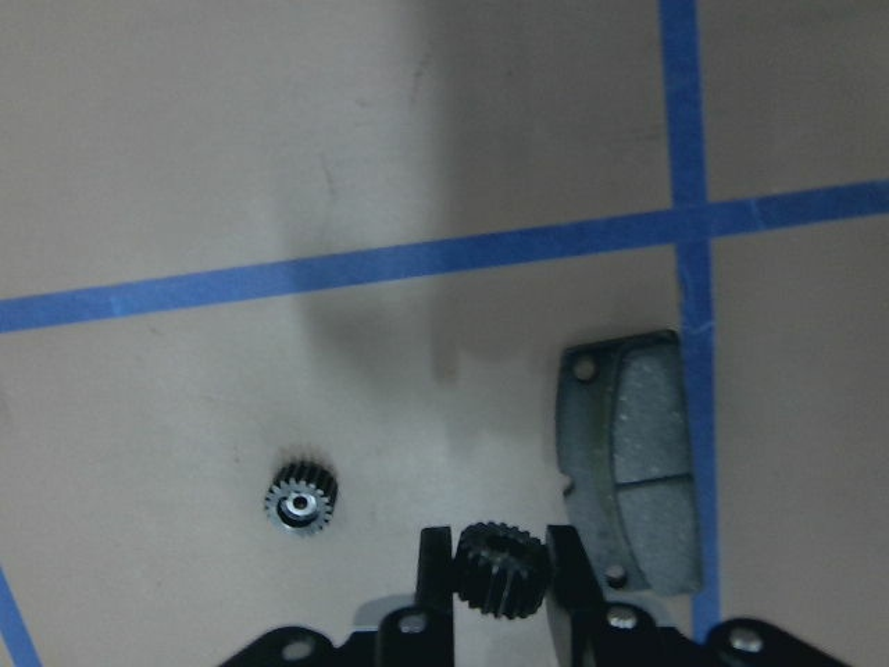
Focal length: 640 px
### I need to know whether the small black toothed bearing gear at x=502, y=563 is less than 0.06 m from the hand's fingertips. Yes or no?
yes

